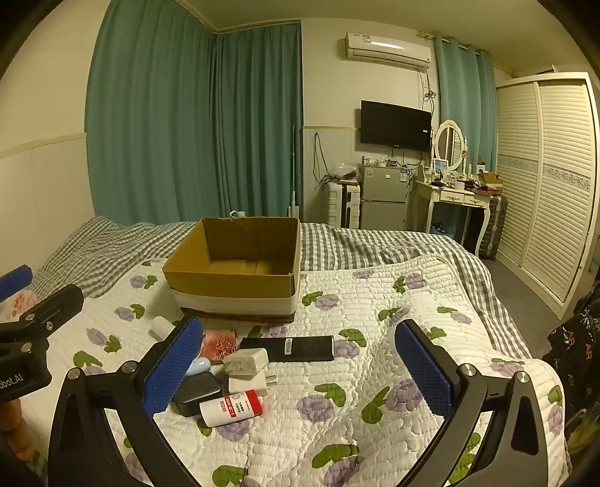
3D dist the point at (193, 155) to the point at (447, 208) - 2.52 m.
depth at the point at (243, 261) - 0.53 m.
the point at (437, 255) camera range - 0.46 m.
